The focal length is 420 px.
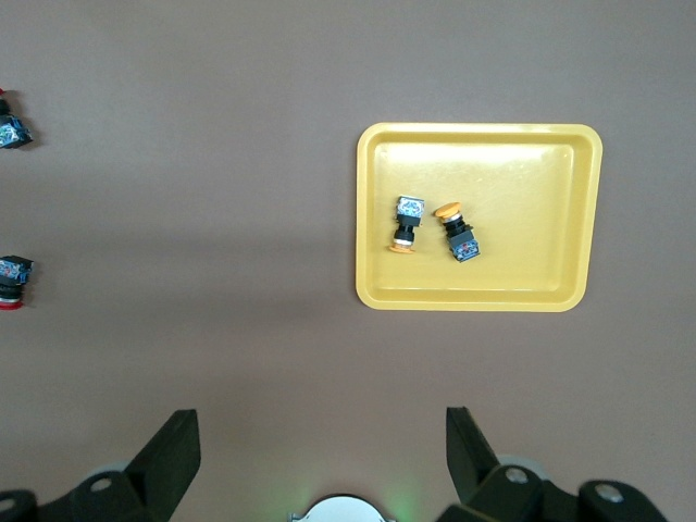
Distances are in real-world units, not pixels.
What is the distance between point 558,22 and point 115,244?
0.708 m

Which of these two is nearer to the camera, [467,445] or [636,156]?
[467,445]

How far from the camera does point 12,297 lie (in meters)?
0.636

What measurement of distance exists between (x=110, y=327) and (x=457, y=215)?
1.856 feet

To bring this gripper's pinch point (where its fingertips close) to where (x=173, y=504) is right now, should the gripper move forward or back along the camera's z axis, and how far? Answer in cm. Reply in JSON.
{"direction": "back", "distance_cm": 3.8}

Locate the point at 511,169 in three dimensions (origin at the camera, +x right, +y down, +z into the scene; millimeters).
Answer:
(232, -135, 603)

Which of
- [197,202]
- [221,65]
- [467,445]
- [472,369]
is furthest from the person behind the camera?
[472,369]

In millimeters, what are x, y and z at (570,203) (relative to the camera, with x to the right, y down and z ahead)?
(321, -86, 610)

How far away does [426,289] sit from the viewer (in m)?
0.642

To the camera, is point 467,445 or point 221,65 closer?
point 467,445

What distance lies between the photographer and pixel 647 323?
2.105 feet

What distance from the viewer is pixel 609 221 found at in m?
0.611

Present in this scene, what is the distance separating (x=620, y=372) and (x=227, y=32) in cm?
77.6

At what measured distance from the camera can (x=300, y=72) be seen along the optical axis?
58.3cm

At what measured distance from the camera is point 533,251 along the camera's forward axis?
2.058 feet

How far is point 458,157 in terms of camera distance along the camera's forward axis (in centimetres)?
60.2

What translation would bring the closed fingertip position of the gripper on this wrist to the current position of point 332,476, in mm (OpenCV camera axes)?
(-20, 305, 549)

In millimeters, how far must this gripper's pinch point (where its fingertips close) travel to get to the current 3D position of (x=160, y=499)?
63

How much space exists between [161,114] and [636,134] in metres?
0.674

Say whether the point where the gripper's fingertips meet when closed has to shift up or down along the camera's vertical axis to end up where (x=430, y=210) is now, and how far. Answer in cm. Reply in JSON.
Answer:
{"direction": "up", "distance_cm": 13.7}

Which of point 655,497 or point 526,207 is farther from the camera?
point 655,497

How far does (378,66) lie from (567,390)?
0.573m

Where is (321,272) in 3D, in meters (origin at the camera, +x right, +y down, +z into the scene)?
(-0.044, 0.015, 0.640)

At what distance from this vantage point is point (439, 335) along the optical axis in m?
0.655

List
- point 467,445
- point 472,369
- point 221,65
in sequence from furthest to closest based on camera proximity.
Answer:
point 472,369, point 221,65, point 467,445

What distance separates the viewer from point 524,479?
4.04 inches

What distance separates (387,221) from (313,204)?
0.112m
